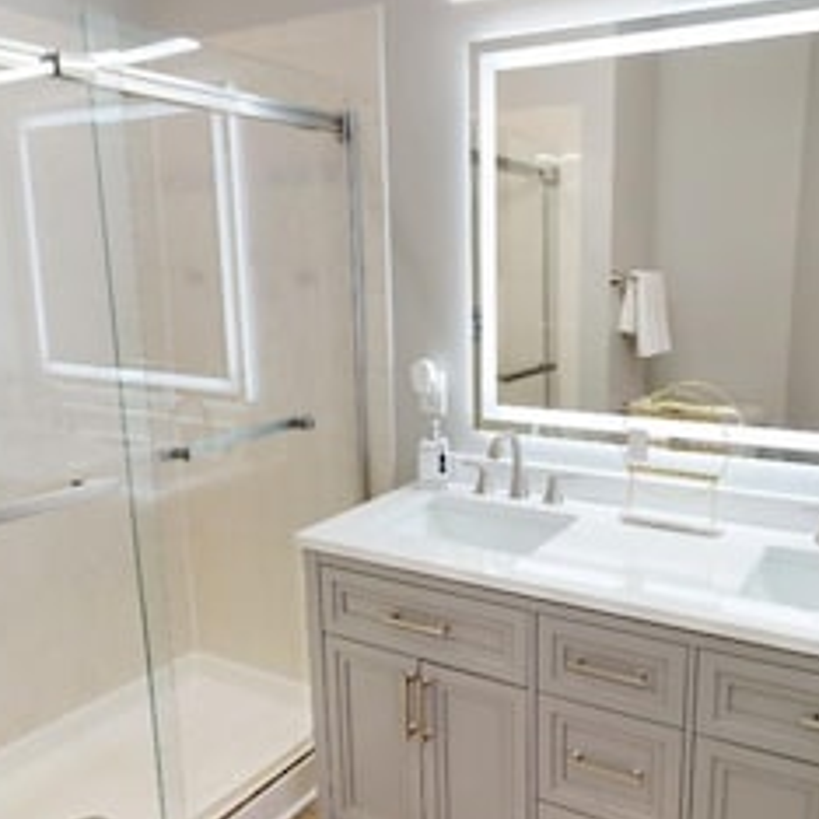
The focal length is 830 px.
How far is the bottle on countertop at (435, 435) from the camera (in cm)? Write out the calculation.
Endpoints: (426, 356), (437, 485)
True size: about 34.6 cm
Size in pixels = sqrt((437 - 426)^2 + (485 - 356)^2) = 129 px
Depth = focal length * true size / size in pixels = 830 * 34.6 / 129 = 222.6 cm
